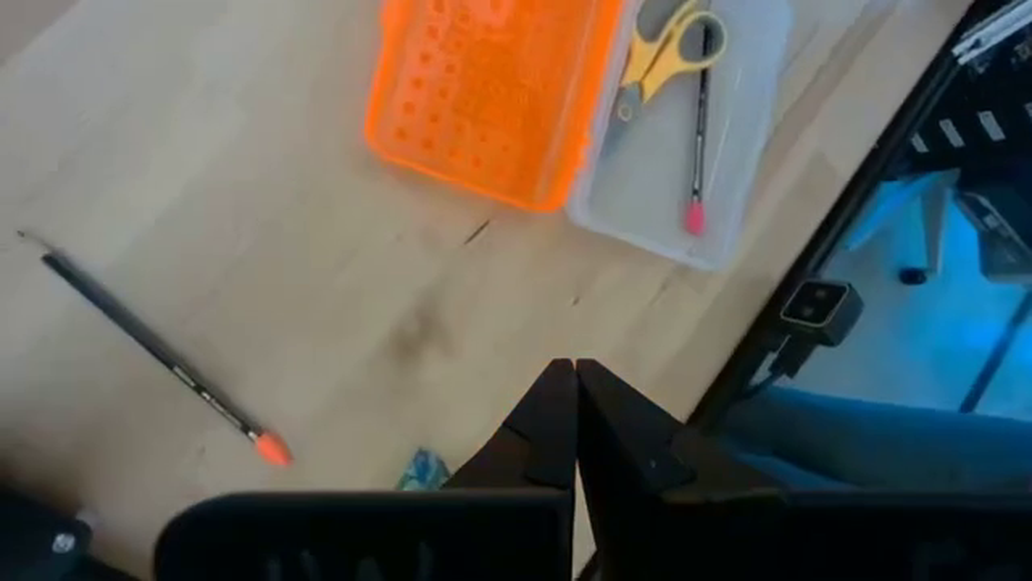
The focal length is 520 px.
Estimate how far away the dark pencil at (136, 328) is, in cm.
27.4
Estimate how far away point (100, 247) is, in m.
0.279
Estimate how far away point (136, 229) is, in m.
0.284
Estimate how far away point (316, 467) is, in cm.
32.8
